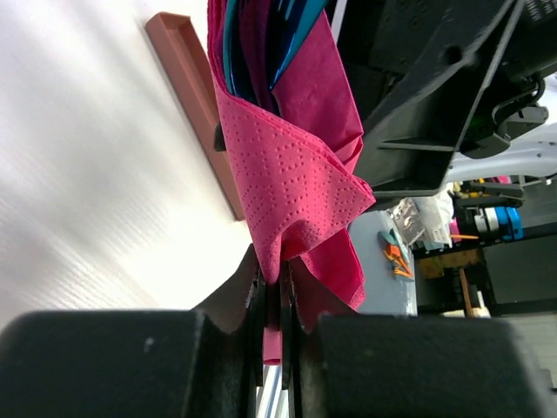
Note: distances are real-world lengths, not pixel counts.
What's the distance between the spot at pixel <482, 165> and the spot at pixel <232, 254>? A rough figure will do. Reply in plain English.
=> Going straight from the spot at pixel <482, 165> to the spot at pixel <232, 254> covers 32cm.
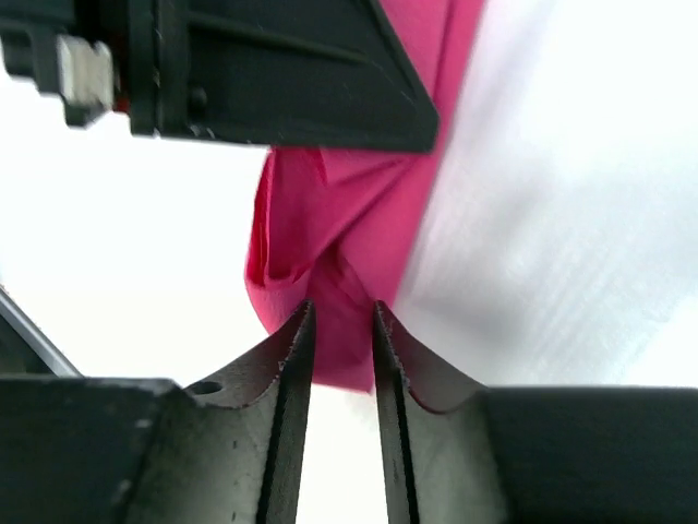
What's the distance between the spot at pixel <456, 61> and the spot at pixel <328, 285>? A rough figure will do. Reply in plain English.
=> Going straight from the spot at pixel <456, 61> to the spot at pixel <328, 285> covers 9cm.
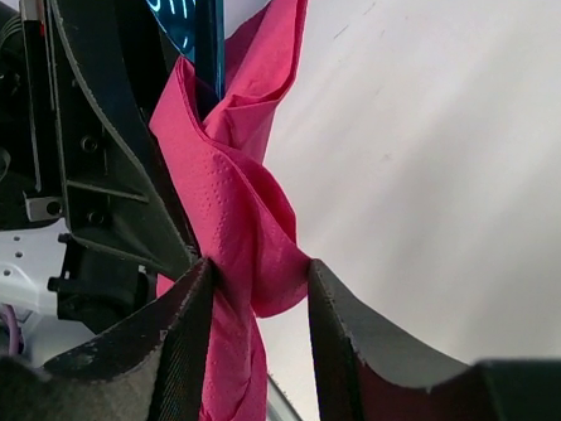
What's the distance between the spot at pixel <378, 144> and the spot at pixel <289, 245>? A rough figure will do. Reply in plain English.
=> Going straight from the spot at pixel <378, 144> to the spot at pixel <289, 245> covers 35cm.
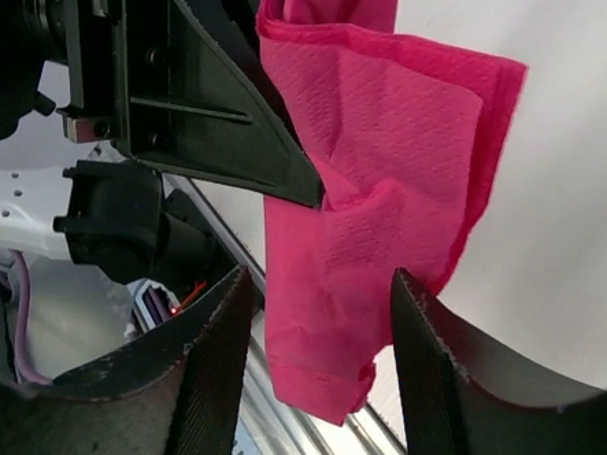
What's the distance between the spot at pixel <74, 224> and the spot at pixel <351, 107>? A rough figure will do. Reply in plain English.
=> Going straight from the spot at pixel <74, 224> to the spot at pixel <351, 107> covers 33cm.
